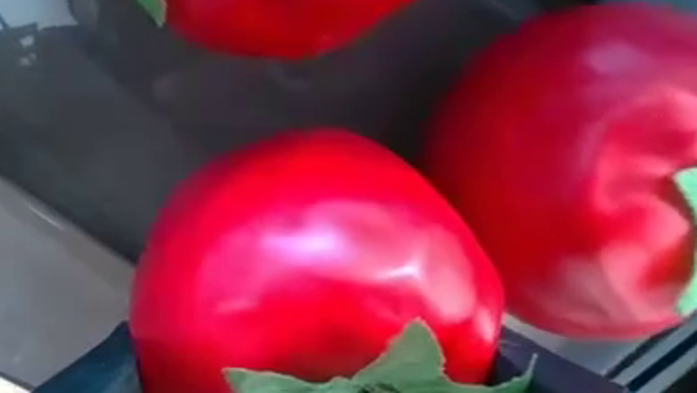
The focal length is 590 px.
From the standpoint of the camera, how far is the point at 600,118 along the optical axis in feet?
0.382

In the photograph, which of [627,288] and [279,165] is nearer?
[279,165]

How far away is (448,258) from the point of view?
90 millimetres

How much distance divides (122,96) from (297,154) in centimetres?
6.7

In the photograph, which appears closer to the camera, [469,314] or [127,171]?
[469,314]

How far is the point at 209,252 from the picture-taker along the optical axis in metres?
0.084

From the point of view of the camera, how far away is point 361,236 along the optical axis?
0.279 feet

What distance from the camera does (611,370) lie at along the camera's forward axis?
20.5 cm

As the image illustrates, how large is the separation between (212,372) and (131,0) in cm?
9.2

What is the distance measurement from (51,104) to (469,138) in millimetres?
97

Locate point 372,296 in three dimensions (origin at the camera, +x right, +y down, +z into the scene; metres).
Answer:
(0.003, 0.014, 0.083)

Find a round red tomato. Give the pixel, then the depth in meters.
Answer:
[312,310], 0.081 meters

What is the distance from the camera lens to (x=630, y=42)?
0.401 feet

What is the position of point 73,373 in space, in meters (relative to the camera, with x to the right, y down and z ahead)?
(-0.037, 0.024, 0.073)

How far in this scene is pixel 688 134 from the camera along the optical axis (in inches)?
4.50

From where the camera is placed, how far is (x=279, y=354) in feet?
0.266

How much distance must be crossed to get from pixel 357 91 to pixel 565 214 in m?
0.064

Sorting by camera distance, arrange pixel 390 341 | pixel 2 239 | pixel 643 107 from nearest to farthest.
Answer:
pixel 390 341
pixel 643 107
pixel 2 239
